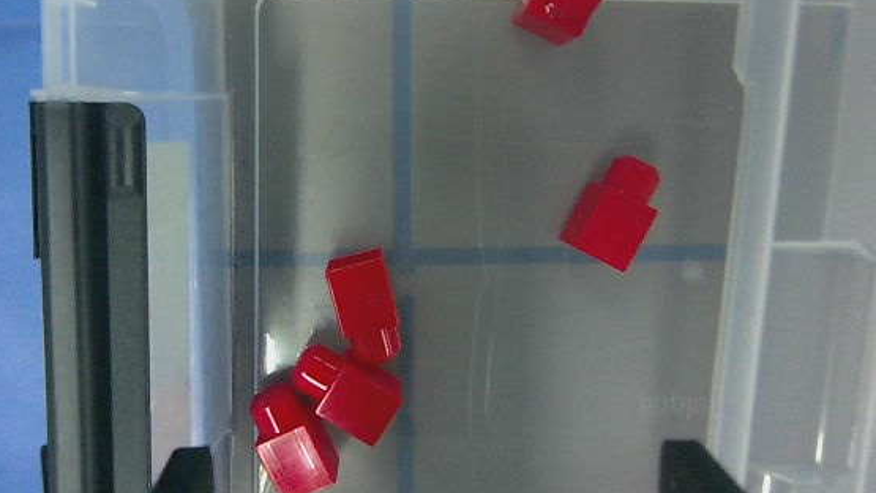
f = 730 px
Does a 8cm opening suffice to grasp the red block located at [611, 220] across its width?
Yes
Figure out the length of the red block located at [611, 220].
5.5cm
